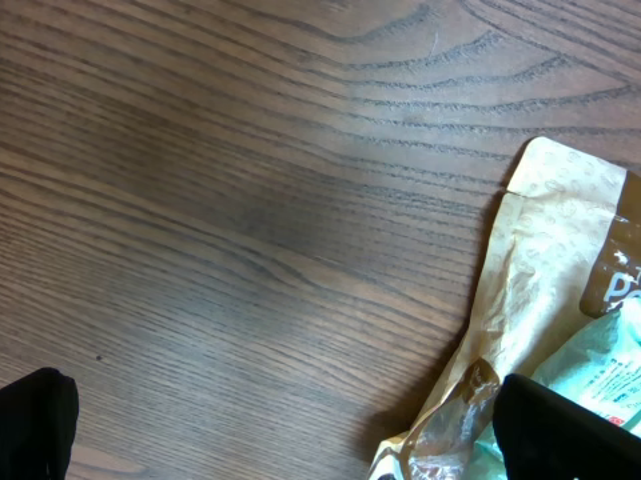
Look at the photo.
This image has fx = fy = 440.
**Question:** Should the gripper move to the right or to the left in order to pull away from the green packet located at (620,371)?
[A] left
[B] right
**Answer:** [A]

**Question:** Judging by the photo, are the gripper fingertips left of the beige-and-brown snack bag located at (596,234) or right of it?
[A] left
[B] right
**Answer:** [A]

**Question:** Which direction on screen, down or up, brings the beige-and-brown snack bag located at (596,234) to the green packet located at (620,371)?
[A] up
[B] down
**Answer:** [B]

